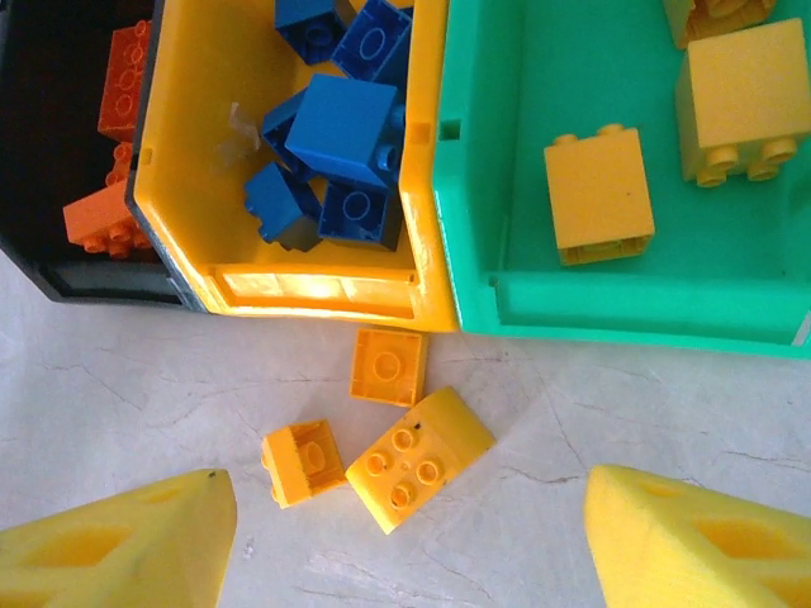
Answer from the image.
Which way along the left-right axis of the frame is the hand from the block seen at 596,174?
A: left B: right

A

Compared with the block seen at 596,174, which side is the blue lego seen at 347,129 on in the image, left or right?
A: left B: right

A

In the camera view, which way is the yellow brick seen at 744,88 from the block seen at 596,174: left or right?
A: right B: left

A

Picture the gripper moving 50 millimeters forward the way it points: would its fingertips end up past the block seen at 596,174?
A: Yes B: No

B

